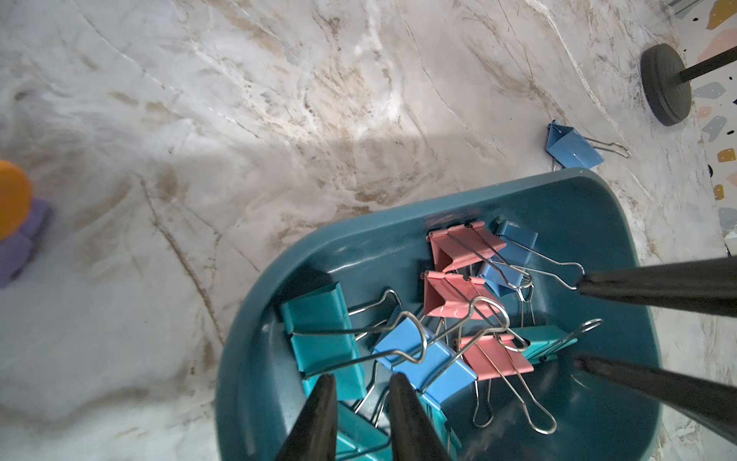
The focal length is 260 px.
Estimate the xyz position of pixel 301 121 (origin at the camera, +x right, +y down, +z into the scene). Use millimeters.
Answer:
(-38, -65, 154)

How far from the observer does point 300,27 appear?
0.530ft

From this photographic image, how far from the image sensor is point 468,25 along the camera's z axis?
22.8 centimetres

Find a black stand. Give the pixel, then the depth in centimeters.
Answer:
(666, 84), 36.2 centimeters

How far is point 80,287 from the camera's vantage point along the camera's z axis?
0.351 feet

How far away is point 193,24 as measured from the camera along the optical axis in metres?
0.136

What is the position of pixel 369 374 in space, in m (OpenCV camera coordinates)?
(0.003, 0.075, 0.152)

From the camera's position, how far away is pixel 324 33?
0.168 metres

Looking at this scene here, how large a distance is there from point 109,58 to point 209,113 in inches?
1.72

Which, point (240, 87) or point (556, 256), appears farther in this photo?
point (556, 256)

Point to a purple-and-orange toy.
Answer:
[17, 223]

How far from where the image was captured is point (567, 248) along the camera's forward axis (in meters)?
0.190

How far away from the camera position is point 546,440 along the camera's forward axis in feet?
0.579

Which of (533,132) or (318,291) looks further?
(533,132)

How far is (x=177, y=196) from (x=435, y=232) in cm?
14.4

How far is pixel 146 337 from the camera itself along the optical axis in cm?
11.4

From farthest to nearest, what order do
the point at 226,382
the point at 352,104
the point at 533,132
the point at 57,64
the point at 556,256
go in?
the point at 533,132 → the point at 556,256 → the point at 352,104 → the point at 57,64 → the point at 226,382

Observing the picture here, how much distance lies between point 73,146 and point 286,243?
0.317ft

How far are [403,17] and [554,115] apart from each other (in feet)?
0.612
